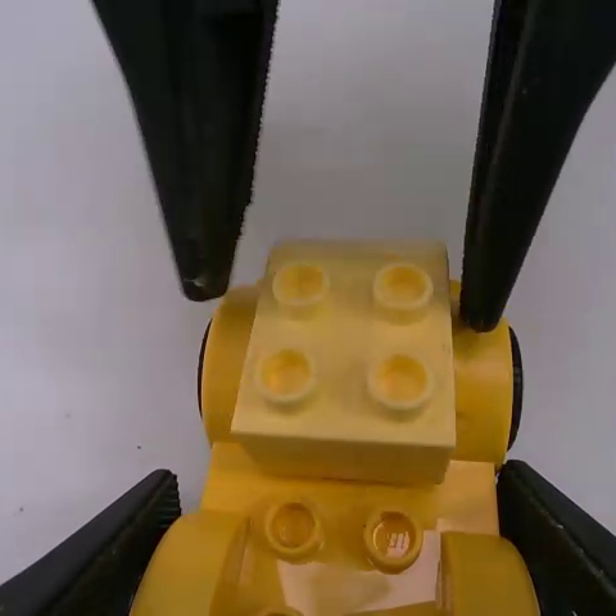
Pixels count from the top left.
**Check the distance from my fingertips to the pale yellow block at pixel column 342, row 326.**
Approximately 3.5 centimeters.

